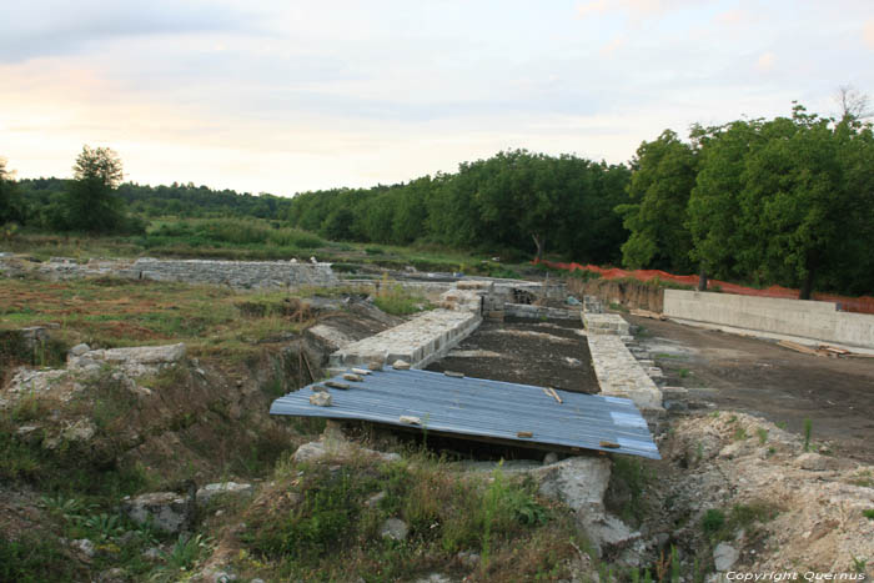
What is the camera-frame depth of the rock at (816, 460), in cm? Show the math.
Edge pixels: (793, 461), (833, 466)
Physical span across the view: about 36.4 cm
Apparent span = sqrt((833 - 793)^2 + (466 - 461)^2) = 40 px
Focal length: about 620 px
Depth = focal length * physical span / apparent span = 620 * 36.4 / 40 = 564.2 cm
